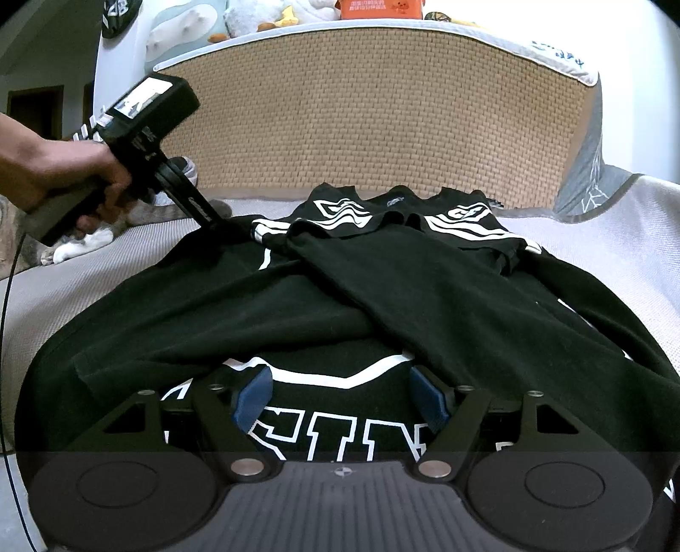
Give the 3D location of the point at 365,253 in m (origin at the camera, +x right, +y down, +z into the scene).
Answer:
(0.023, -0.043, 0.281)

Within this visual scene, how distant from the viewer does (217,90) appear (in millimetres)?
577

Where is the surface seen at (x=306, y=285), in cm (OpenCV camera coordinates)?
(-2.5, -1.2, 24.3)

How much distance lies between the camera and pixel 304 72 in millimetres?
528

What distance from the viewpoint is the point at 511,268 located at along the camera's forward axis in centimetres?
26.9

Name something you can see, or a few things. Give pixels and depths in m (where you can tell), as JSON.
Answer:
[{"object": "woven tan backrest", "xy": [382, 119], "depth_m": 0.529}, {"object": "grey mat", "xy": [628, 254]}]

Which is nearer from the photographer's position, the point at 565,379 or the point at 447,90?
the point at 565,379

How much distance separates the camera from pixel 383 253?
284 millimetres

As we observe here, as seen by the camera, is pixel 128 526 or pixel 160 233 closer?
pixel 128 526

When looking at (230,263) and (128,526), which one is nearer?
(128,526)

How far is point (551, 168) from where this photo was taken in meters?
0.479

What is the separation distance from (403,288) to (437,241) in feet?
0.305

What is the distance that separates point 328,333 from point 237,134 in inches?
23.80

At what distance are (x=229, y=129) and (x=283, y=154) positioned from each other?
15.7 centimetres

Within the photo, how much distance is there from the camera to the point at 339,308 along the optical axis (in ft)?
0.695

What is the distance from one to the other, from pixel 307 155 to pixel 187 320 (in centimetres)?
48.6

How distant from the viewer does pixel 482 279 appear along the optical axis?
0.770 feet

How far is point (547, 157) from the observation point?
476 millimetres
